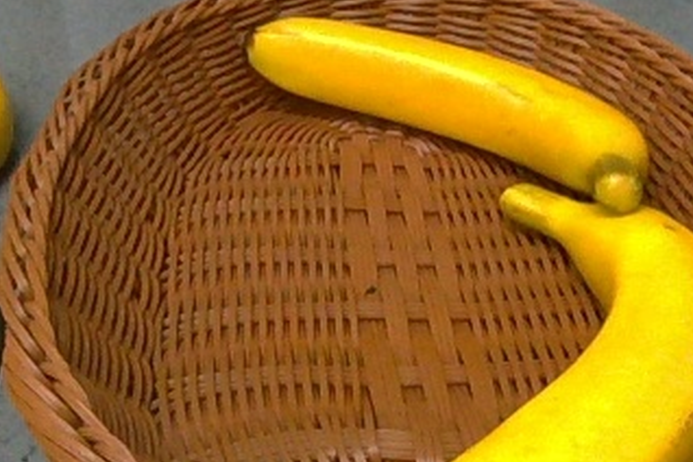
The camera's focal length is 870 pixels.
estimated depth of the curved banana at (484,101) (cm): 36.2
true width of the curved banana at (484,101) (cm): 3.8
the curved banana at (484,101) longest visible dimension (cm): 17.5
